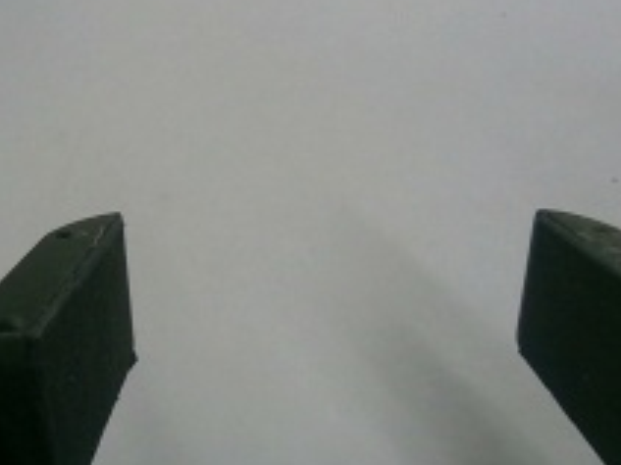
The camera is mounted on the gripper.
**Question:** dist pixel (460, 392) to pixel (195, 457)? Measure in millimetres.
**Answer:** 66

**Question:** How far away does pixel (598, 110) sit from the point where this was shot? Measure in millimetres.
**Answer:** 176

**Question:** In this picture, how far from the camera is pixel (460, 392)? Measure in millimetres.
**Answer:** 144

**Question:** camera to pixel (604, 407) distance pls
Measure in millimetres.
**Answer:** 86

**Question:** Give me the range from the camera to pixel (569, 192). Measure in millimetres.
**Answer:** 165

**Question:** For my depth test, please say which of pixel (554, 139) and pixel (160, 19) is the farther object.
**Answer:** pixel (160, 19)

